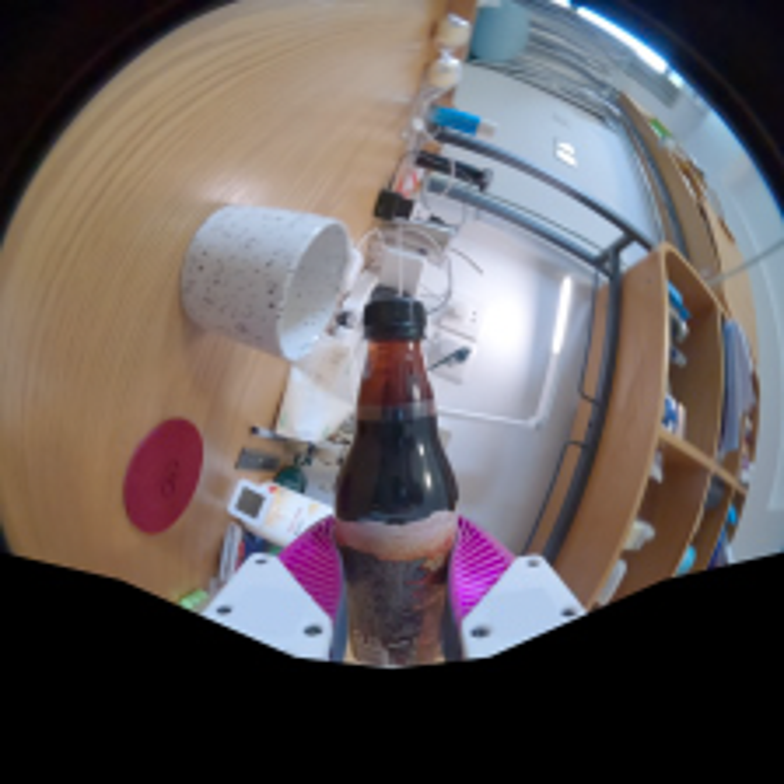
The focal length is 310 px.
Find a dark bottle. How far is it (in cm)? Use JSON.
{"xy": [397, 495], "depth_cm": 9.7}
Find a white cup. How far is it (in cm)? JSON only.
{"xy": [264, 278], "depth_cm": 11.5}
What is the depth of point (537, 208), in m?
0.669
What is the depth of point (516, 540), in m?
0.580
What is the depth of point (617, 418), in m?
0.446
